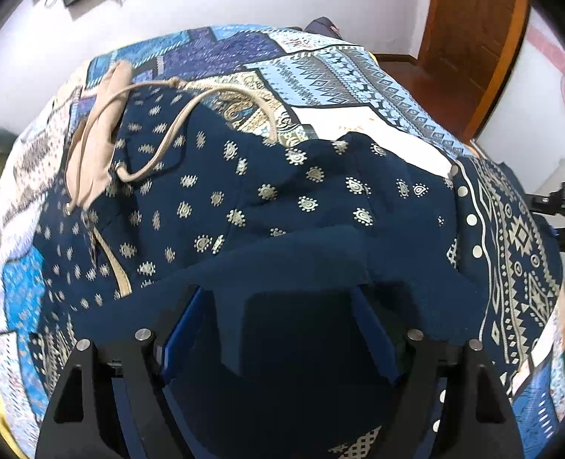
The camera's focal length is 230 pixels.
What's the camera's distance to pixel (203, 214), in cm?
13.7 cm.
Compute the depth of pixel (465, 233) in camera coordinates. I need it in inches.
4.4 in.
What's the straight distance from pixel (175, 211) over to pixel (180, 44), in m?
0.446 m.
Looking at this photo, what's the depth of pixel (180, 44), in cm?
32.6 cm.
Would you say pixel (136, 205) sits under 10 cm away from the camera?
No.
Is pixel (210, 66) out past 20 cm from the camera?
Yes.
